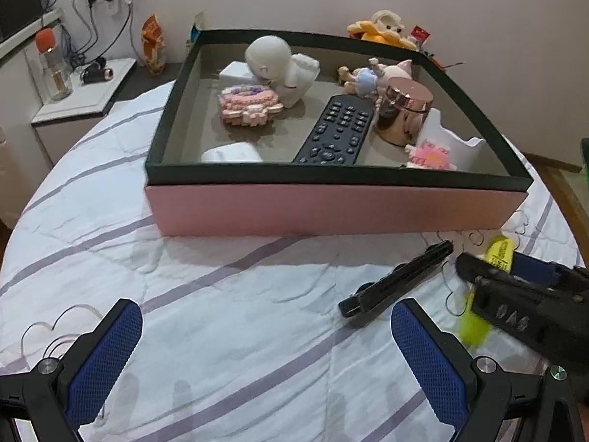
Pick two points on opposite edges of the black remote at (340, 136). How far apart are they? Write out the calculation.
Actual size: about 4.2 cm
Edges: (315, 124), (361, 147)
Apparent size = sqrt((361 - 315)^2 + (147 - 124)^2) = 51 px
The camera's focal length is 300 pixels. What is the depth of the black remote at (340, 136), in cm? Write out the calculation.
Distance = focal length * actual size / apparent size = 300 * 4.2 / 51 = 24.7 cm
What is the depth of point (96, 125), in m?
0.27
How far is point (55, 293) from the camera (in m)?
0.15
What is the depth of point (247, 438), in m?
0.12
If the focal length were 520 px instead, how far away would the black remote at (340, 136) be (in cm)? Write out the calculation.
Distance = focal length * actual size / apparent size = 520 * 4.2 / 51 = 42.8 cm
